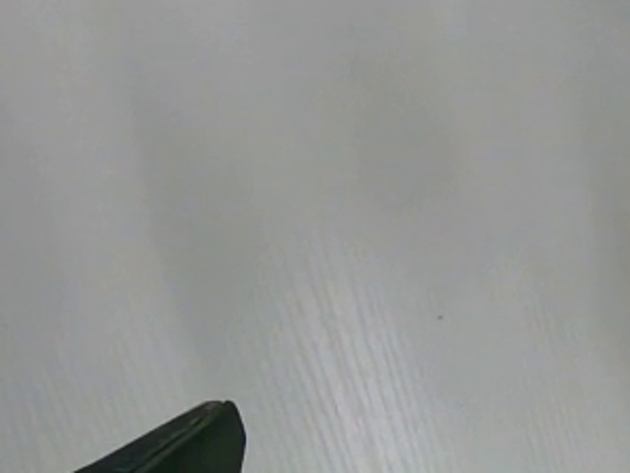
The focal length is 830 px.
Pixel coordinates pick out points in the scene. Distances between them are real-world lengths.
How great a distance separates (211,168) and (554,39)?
0.592ft

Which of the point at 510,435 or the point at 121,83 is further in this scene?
the point at 510,435

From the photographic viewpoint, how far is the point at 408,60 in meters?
0.364

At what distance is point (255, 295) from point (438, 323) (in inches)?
3.12

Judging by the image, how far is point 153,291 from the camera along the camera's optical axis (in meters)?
0.312

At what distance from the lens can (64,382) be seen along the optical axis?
29.7 centimetres

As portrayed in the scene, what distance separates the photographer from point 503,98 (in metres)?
0.378

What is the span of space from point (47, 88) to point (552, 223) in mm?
216

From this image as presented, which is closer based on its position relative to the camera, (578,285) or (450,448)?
(450,448)

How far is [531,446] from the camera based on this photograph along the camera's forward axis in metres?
0.355

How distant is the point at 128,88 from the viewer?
12.65 inches

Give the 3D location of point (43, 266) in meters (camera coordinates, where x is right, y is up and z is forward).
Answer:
(-0.091, -0.011, 0.302)

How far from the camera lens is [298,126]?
341 mm

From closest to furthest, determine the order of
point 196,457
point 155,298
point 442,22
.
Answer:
point 196,457
point 155,298
point 442,22

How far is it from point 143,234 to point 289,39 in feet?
0.325

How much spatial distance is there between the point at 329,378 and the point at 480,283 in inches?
3.21

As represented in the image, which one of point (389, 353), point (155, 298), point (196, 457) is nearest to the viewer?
point (196, 457)

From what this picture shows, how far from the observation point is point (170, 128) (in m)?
0.324

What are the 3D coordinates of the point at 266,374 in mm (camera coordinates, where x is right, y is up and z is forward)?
(-18, -53, 321)

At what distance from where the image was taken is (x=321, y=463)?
12.69 inches

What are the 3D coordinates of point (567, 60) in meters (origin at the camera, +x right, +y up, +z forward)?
(0.122, 0.085, 0.395)

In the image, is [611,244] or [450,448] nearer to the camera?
[450,448]

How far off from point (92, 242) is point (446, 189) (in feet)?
0.477
